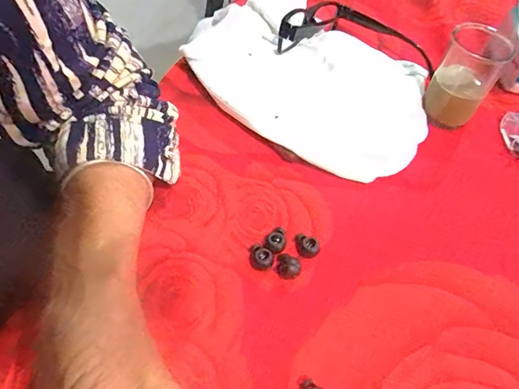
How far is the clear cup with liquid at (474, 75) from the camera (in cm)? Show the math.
Edge pixels: (494, 28), (430, 123)
Real size ≈ 10.4 cm
Size in the image = sqrt((494 - 430)^2 + (123 - 28)^2) = 115 px
Focal length ≈ 410 px
Distance = focal length * real size / size in the image = 410 * 10.4 / 115 = 37.1 cm
